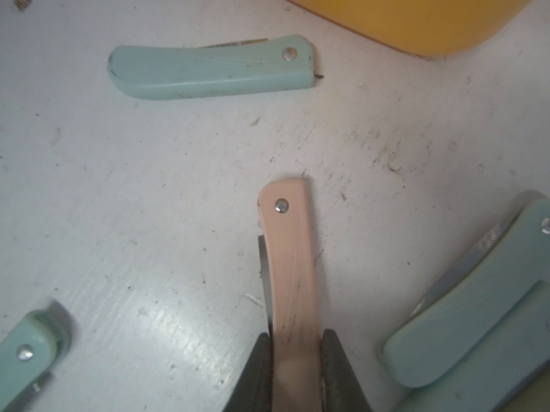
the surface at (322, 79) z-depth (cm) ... 11.4
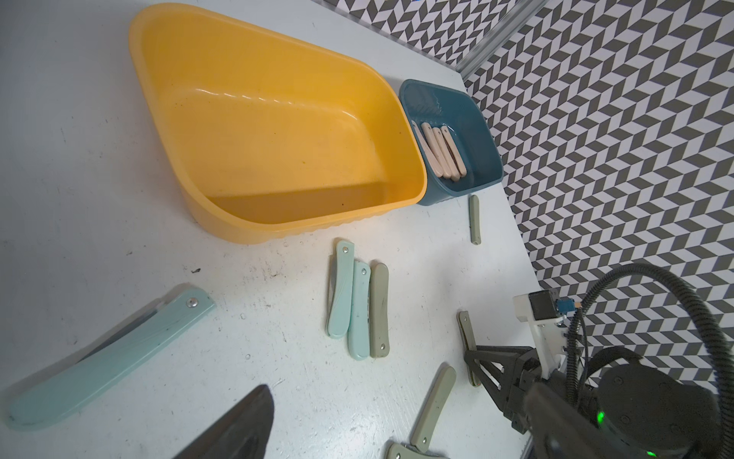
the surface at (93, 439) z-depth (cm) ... 14.9
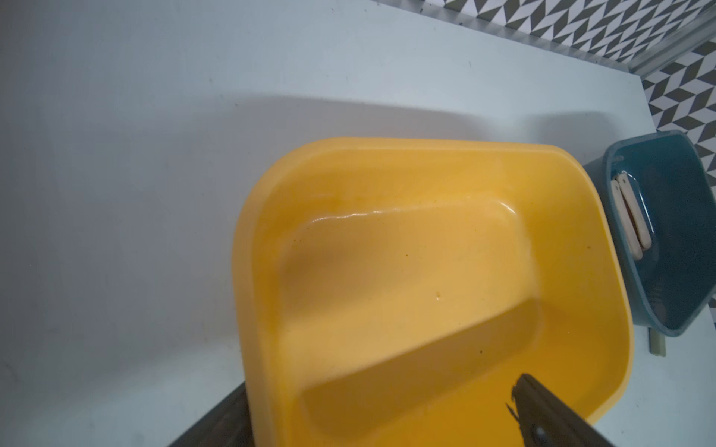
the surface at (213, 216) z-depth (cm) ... 14.3
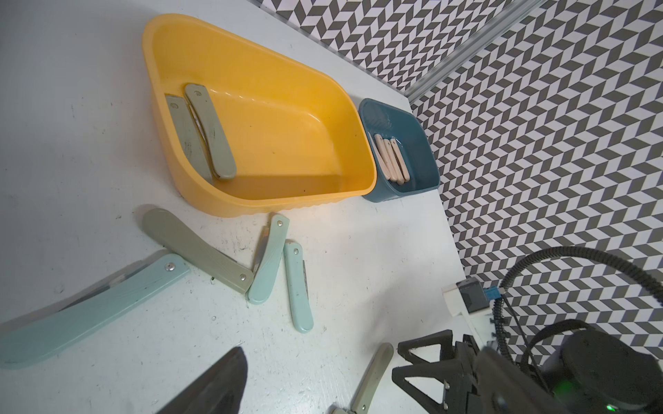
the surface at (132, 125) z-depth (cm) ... 21.0
